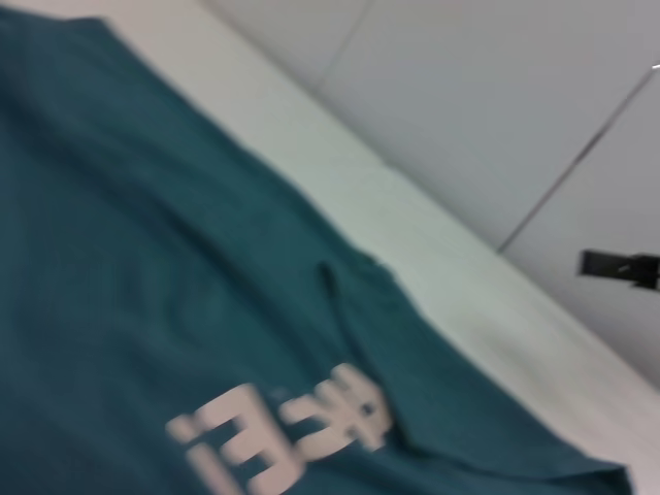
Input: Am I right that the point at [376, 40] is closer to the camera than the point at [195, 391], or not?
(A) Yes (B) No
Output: (B)
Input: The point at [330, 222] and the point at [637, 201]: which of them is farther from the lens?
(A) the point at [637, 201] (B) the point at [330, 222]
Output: (A)
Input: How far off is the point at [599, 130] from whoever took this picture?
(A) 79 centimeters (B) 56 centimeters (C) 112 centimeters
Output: (A)
